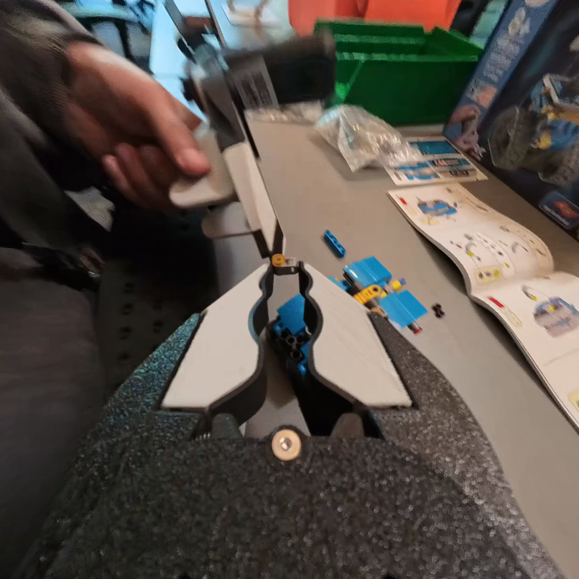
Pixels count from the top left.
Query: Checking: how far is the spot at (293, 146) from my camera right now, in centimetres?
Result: approximately 40.0 centimetres
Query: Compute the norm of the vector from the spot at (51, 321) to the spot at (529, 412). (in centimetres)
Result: approximately 35.8 centimetres
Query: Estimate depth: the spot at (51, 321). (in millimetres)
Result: approximately 144 millimetres
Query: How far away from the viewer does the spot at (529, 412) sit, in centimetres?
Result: approximately 20.4 centimetres
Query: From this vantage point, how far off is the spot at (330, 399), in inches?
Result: approximately 2.7 inches
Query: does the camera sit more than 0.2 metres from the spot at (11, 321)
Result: no
